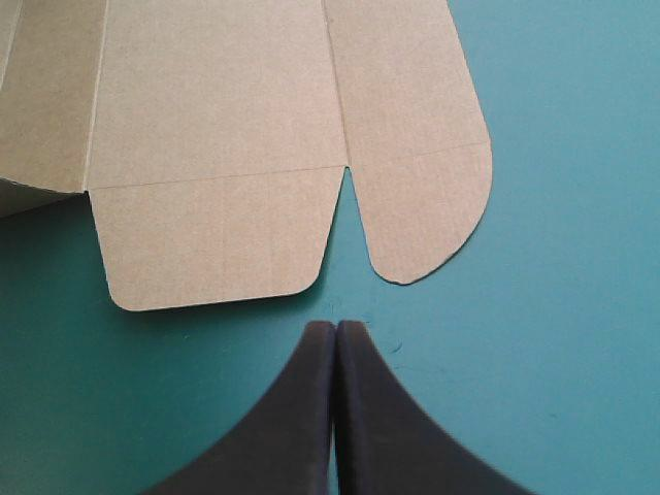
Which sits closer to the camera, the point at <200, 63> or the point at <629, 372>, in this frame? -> The closer one is the point at <629, 372>.
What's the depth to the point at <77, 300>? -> Somewhere near 0.335m.
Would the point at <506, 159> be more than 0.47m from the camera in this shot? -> No
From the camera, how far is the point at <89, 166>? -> Maybe 0.379m.
